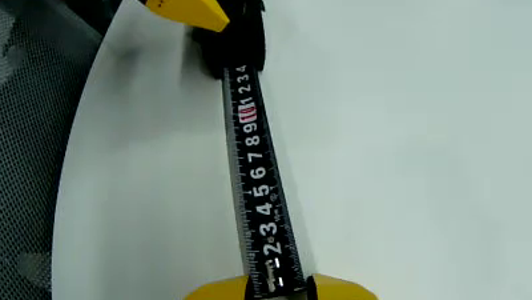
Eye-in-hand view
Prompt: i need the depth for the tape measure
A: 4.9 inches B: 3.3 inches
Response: A

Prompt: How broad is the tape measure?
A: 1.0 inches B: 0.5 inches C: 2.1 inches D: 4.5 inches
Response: A

